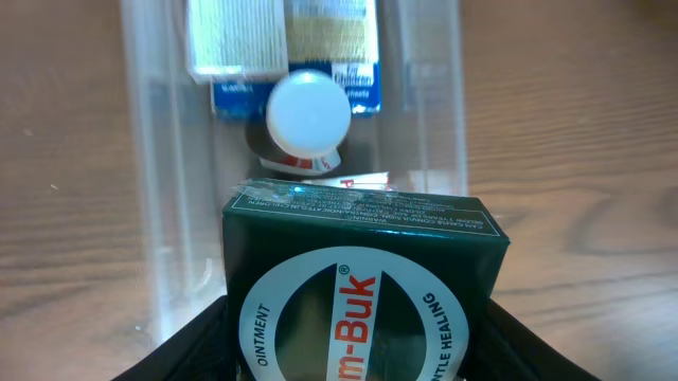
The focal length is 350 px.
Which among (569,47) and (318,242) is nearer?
(318,242)

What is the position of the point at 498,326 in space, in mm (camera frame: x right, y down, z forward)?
(32, 28, 70)

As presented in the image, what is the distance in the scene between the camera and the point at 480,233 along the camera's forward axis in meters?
0.068

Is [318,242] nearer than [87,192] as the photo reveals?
Yes

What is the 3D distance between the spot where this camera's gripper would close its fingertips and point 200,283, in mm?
164

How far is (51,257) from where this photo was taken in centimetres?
21.1

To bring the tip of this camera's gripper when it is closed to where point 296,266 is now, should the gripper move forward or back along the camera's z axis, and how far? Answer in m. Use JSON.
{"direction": "back", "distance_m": 0.024}

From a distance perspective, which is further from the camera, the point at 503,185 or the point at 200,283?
the point at 503,185

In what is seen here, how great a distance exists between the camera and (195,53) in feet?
0.548

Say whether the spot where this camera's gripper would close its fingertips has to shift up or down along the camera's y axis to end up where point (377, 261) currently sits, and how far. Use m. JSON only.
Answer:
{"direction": "up", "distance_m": 0.019}

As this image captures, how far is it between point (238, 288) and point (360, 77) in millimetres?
164

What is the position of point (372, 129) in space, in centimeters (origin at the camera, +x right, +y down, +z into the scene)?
(2.2, -4.4, 24.4)

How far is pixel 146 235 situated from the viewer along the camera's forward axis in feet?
0.723

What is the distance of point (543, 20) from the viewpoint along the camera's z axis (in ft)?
0.873

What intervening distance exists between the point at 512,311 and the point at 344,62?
227mm

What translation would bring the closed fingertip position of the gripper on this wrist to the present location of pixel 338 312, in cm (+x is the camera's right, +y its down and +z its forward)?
(0.0, -0.7, -2.1)

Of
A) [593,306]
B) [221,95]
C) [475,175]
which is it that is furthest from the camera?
[593,306]

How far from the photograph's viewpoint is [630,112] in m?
0.284

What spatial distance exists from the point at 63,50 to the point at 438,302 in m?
0.258

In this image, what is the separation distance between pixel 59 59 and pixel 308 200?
227mm

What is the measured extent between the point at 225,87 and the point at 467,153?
176 mm

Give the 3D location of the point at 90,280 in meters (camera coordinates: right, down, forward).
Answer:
(-0.159, 0.057, 0.216)

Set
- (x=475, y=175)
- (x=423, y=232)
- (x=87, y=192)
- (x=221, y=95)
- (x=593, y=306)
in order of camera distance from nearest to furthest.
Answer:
(x=423, y=232), (x=221, y=95), (x=87, y=192), (x=475, y=175), (x=593, y=306)

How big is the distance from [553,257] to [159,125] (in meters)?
0.308

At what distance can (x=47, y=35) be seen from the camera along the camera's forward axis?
206mm

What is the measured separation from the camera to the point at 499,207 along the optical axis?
26.5 cm

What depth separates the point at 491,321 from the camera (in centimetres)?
7.2
